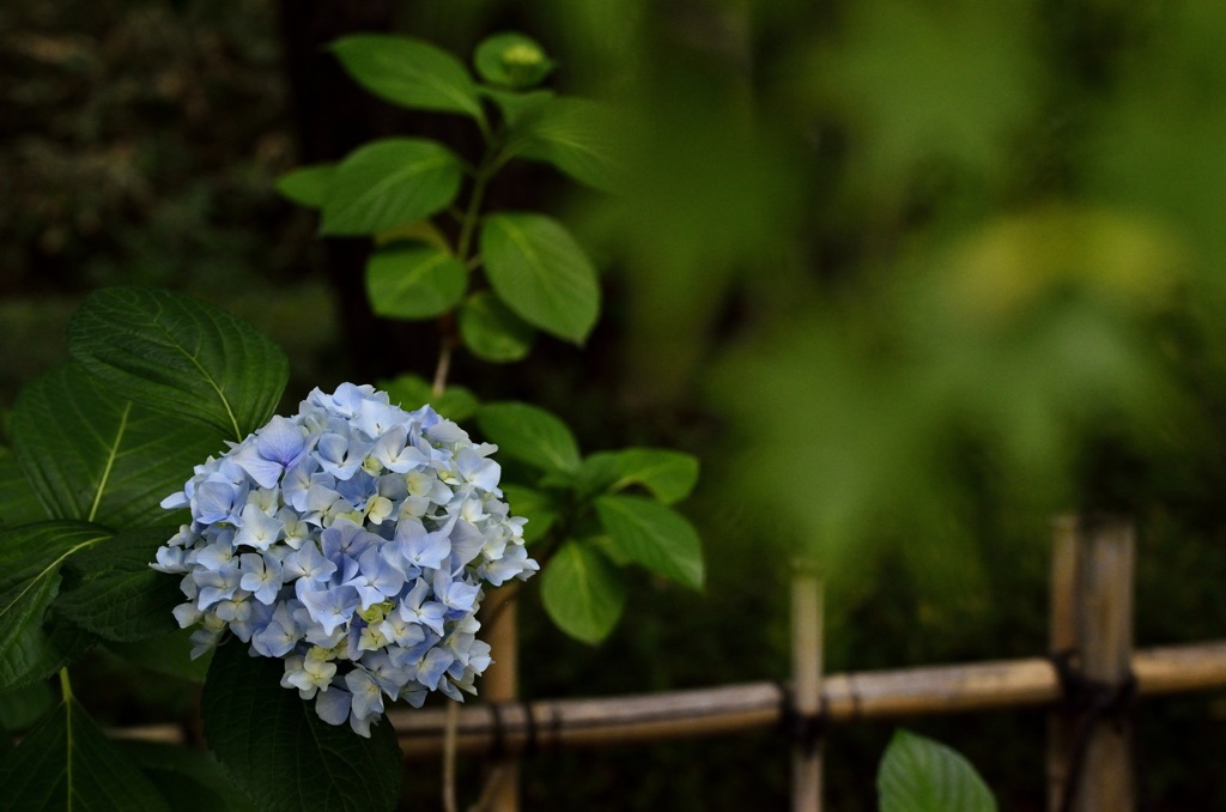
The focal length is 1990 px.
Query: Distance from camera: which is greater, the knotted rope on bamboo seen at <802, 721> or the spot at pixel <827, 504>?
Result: the knotted rope on bamboo seen at <802, 721>
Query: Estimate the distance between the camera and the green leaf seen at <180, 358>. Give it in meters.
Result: 0.866 m
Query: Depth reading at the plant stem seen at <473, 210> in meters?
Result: 1.135 m
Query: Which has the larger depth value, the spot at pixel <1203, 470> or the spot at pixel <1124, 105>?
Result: the spot at pixel <1203, 470>
